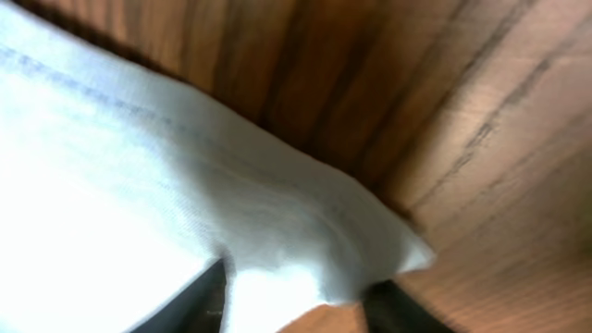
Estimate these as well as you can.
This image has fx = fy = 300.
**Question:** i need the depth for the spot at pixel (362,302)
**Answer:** The depth is 9.1 centimetres.

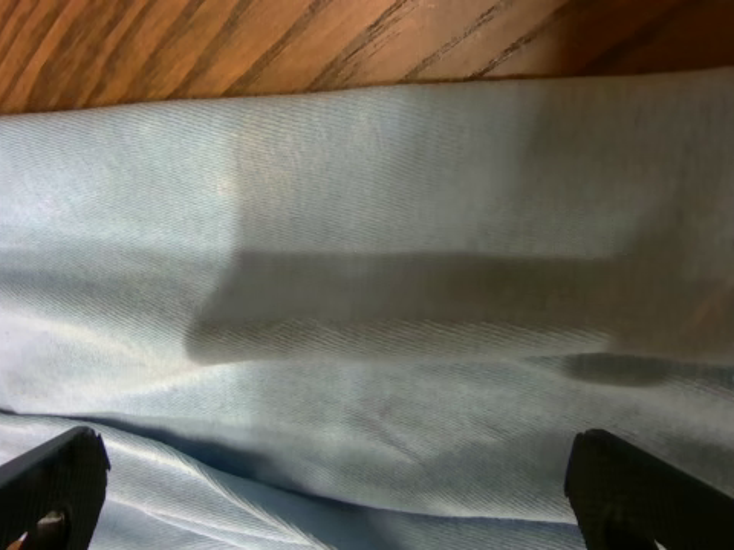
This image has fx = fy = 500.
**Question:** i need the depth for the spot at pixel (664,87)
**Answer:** The depth is 8.3 centimetres.

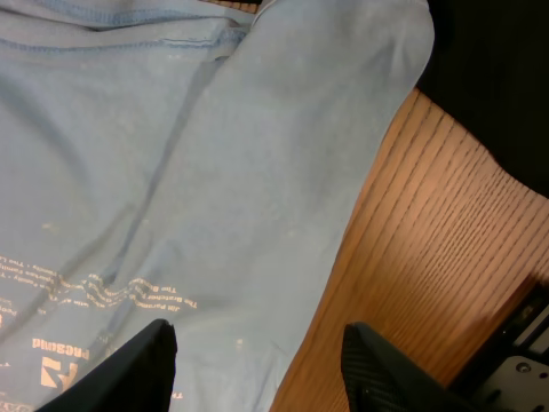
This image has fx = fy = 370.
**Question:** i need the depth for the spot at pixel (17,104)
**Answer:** The depth is 25.0 centimetres.

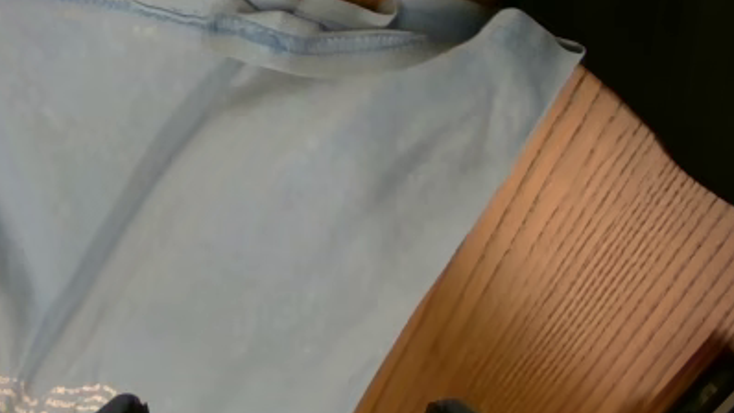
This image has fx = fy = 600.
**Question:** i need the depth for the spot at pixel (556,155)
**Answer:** The depth is 27.0 centimetres.

